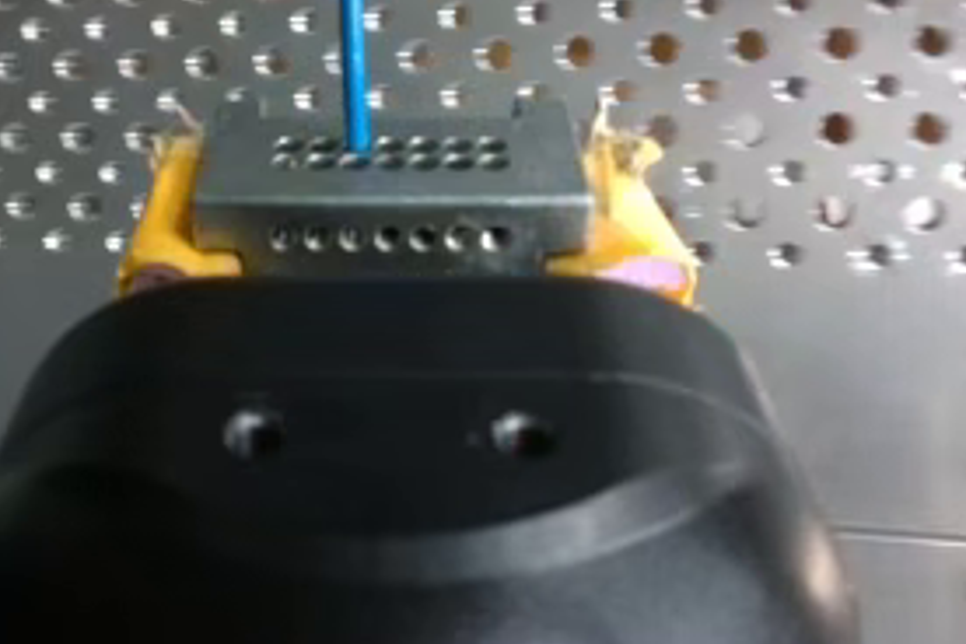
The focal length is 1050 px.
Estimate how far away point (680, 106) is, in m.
0.257
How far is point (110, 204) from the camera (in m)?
0.301
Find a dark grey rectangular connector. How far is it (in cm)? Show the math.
Position in the image: (467, 201)
Edges: (197, 189), (586, 189)
Size in pixels = 586 - 197 = 389 px
Actual size: about 4.6 cm
Depth = focal length * actual size / size in pixels = 1050 * 4.6 / 389 = 12.4 cm
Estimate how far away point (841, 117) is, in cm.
25.0
